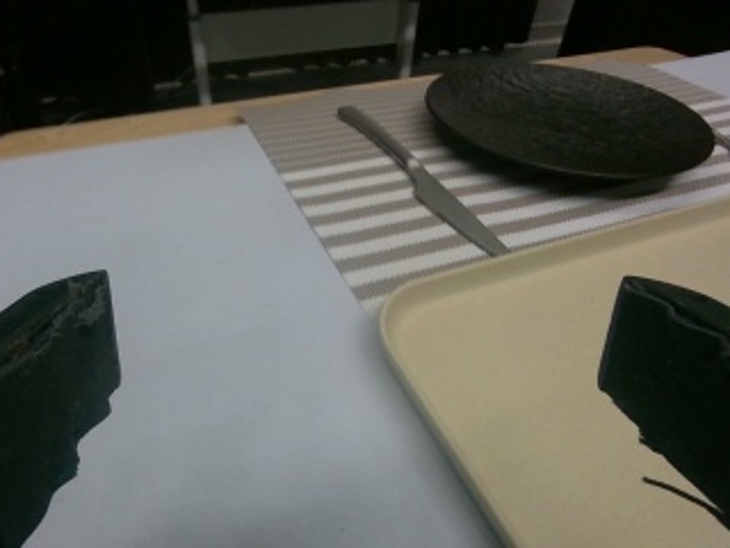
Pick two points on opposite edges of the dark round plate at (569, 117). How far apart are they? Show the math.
Actual span ~ 20.4 cm
Opposite edges: (425, 97), (713, 145)
Apparent span = sqrt((713 - 425)**2 + (145 - 97)**2) = 292 px
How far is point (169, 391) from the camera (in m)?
0.212
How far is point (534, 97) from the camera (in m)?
0.434
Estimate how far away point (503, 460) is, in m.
0.186
